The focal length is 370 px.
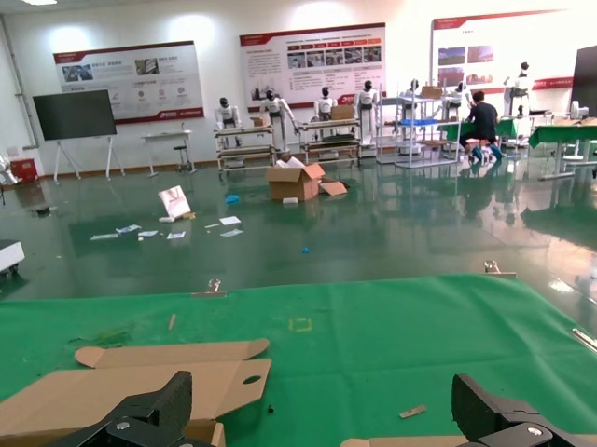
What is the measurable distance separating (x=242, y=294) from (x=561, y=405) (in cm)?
54.1

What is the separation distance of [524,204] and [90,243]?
4.51m

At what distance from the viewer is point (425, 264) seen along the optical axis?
2.73m

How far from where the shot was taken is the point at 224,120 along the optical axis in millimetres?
6764

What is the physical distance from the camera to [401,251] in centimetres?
295.8

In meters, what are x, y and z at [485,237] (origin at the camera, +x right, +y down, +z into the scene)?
(1.602, 0.105, 3.149)

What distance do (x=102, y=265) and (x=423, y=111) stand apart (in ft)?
18.02

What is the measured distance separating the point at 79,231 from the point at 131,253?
108.8 centimetres

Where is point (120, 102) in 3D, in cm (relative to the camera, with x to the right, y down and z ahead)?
(-327.3, -224.4, 660.5)

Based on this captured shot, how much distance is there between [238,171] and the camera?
6.64 meters

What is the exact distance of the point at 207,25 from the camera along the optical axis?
253.63 inches

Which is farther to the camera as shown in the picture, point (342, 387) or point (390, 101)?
point (390, 101)

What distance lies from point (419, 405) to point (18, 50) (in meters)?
8.31

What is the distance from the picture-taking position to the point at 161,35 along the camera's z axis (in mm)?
6412

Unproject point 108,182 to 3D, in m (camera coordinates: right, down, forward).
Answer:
(-3.399, -0.777, 6.436)

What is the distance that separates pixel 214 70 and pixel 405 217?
15.797 ft

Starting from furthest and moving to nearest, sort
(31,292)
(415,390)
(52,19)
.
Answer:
(52,19) > (31,292) > (415,390)

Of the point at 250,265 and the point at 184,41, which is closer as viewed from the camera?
the point at 250,265

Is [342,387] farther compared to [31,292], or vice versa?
[31,292]

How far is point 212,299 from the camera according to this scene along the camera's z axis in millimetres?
741

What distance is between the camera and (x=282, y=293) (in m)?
0.74

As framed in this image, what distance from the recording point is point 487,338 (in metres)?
0.56

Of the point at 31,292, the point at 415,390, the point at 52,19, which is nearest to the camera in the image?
the point at 415,390
